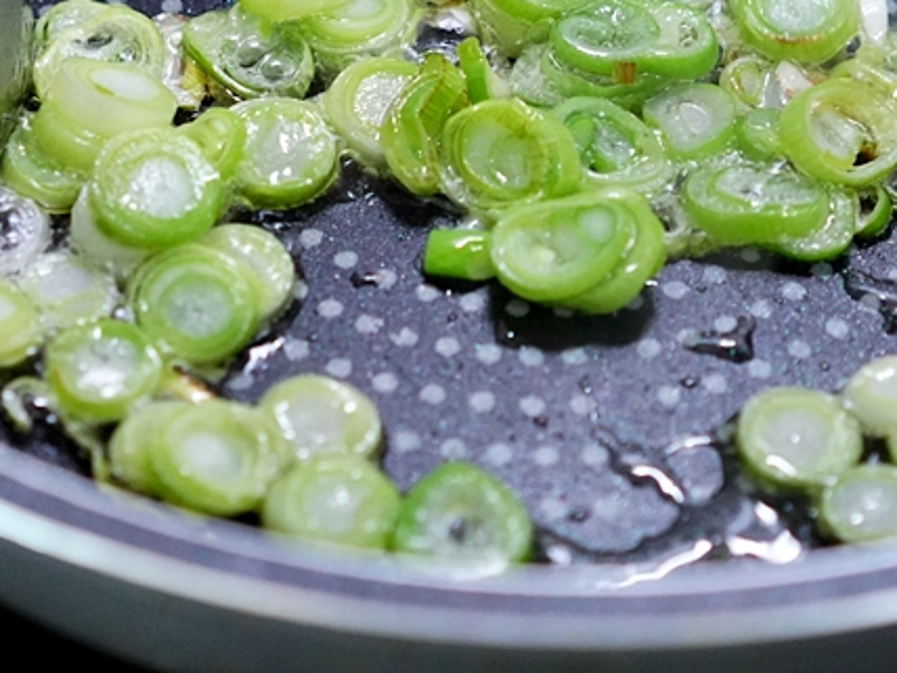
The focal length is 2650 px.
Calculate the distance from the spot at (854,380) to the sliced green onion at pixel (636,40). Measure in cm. It's about 4.7 cm.
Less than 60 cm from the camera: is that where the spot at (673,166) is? yes
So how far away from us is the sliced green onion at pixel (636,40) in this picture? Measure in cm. That's 30.4 cm.
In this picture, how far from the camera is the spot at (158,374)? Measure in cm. Close to 28.1 cm.
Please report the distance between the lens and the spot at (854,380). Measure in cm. The depth is 28.3 cm.
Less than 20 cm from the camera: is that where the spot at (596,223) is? no
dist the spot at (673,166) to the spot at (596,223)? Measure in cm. Close to 1.6 cm.
